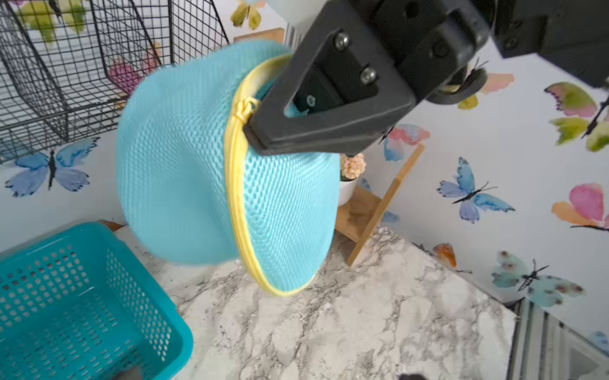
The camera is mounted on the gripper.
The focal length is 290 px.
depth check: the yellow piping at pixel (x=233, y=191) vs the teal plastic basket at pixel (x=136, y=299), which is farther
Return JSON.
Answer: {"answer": "teal plastic basket"}
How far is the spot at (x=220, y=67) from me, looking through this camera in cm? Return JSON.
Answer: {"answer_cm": 14.6}
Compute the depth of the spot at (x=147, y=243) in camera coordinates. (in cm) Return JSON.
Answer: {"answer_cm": 17.1}
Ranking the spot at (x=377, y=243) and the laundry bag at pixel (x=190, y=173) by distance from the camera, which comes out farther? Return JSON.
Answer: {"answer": "spot at (x=377, y=243)"}
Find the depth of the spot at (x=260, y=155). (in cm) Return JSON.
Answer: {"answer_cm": 12.9}
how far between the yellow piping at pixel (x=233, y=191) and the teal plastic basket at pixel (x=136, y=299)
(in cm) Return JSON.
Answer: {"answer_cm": 36.4}
